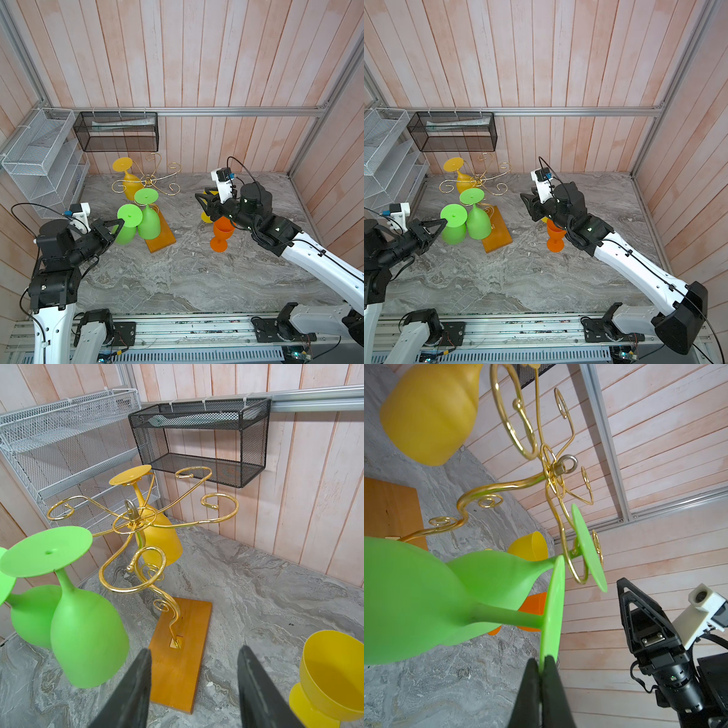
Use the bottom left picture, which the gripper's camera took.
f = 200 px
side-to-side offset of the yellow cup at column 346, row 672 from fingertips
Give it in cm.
21.0cm right to line up with the yellow cup at column 346, row 672.
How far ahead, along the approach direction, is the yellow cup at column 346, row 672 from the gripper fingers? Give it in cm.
Roughly 11.6cm ahead of the tips.
